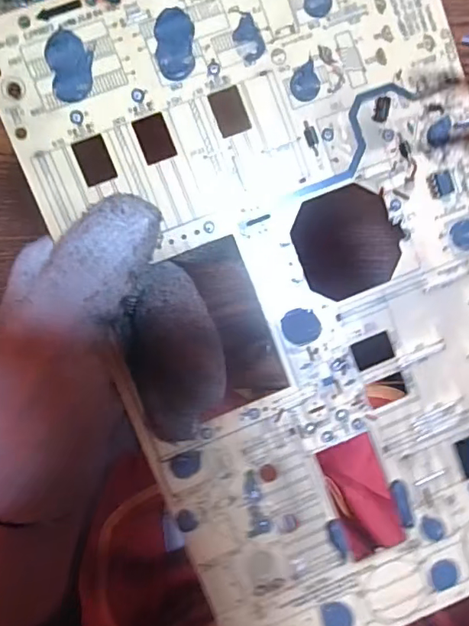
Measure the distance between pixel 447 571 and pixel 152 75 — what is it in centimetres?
23.1

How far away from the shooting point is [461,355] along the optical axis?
21.0 centimetres

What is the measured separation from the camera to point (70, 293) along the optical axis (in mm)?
168

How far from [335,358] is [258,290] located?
0.04 metres

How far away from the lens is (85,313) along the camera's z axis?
169 mm

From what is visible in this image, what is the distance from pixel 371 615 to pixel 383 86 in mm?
214

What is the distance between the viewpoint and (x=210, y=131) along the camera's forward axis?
0.638 feet

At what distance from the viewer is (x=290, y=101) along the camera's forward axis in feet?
0.65

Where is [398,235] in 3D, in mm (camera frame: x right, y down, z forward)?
(65, -29, 205)

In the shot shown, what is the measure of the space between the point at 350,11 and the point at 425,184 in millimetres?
70

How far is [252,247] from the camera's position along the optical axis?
0.648 feet

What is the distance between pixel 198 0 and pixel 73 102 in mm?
58

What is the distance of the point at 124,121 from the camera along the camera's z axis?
19.0 centimetres

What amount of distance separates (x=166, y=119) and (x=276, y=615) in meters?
0.20

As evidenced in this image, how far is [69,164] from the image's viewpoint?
18.8 cm

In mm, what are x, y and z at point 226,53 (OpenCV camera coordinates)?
(-3, -93, 194)

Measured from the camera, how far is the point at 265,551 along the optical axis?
203 millimetres

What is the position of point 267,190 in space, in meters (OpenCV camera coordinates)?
(0.013, -0.045, 0.198)
